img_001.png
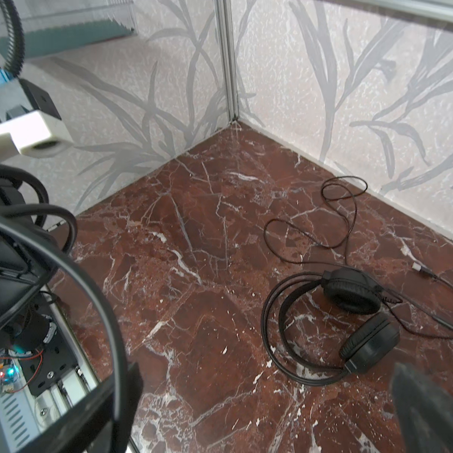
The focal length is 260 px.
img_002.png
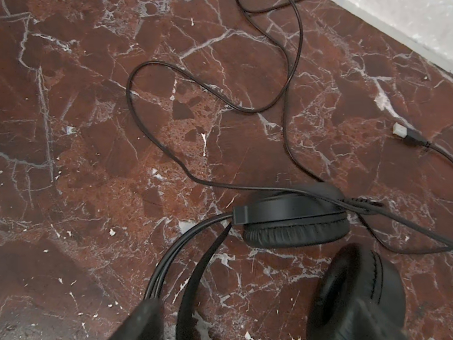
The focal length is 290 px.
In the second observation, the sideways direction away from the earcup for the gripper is left.
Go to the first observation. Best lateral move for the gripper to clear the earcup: left.
